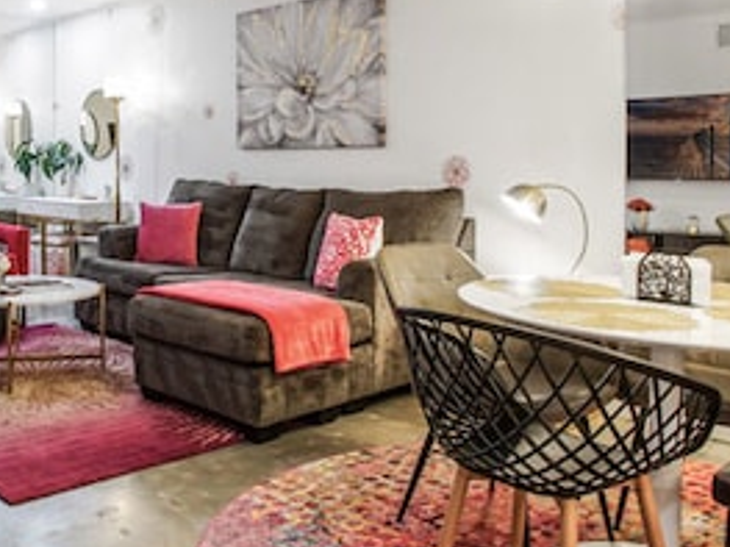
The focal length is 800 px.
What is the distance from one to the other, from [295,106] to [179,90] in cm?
127

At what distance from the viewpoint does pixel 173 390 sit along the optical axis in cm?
369

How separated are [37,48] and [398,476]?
6.29 m

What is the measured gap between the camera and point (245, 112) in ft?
18.7

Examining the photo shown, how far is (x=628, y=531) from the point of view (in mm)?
2776

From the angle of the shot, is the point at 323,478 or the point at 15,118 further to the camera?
the point at 15,118

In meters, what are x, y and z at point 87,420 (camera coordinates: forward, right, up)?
(3.48, -1.26, -0.67)

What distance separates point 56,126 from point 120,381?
4.11m

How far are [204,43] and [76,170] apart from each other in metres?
2.02

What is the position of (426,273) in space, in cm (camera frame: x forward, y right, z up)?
(272, 18, 0)

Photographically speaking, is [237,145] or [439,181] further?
[237,145]

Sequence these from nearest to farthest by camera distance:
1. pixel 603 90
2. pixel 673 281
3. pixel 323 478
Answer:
pixel 673 281 < pixel 323 478 < pixel 603 90

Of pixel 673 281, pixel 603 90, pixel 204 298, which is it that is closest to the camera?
pixel 673 281

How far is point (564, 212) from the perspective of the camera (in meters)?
4.41

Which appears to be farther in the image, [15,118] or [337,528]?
[15,118]

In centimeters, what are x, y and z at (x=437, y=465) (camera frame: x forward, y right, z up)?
(324, 25, -73)

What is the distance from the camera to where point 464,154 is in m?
4.73

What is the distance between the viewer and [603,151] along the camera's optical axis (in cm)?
428

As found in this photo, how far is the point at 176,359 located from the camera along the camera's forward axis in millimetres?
3656

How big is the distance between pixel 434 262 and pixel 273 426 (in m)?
1.17

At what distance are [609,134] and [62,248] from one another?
4.52m

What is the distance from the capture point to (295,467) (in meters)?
3.16

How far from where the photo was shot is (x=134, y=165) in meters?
6.56
